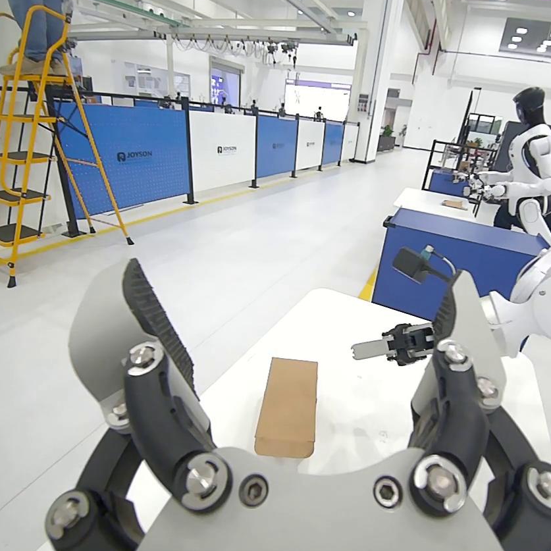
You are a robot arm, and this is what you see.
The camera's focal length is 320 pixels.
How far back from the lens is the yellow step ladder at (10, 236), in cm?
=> 195.5
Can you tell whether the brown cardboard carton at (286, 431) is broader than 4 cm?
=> yep
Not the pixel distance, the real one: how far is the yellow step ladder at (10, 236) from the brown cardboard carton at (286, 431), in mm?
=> 2546
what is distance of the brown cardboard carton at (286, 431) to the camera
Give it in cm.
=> 42.7
